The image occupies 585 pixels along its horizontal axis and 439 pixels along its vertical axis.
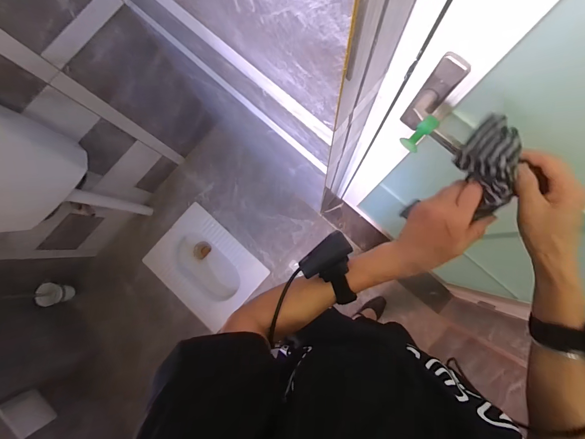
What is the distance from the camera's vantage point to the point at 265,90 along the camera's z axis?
0.513m

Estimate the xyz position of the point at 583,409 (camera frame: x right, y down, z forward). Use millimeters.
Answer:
(304, 199, 302)

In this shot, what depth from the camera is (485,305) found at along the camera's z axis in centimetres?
101.9

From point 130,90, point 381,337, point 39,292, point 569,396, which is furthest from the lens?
point 39,292

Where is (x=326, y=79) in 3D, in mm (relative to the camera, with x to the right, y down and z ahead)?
(38, -159, 328)

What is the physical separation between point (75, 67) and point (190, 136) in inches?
24.48

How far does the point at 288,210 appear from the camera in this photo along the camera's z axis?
148.2cm

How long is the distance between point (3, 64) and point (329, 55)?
0.813 metres

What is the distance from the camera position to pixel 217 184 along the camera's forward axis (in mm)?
1517

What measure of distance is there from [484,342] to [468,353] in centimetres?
14.9

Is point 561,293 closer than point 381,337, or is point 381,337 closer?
point 561,293

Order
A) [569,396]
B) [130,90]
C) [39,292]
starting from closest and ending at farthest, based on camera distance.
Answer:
[569,396] < [130,90] < [39,292]

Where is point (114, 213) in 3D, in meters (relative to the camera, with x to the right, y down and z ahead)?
(-0.823, -0.026, 1.339)

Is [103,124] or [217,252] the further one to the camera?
[217,252]

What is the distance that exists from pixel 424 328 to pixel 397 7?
4.563 ft

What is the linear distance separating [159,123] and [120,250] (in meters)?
0.703

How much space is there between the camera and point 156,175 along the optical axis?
1.431 m

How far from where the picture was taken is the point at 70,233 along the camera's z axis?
122.5cm

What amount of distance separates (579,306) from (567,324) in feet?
0.078

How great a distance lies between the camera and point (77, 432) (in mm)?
1200

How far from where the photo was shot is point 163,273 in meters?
1.543

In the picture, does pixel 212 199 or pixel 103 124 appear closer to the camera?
pixel 103 124

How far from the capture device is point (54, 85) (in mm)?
775
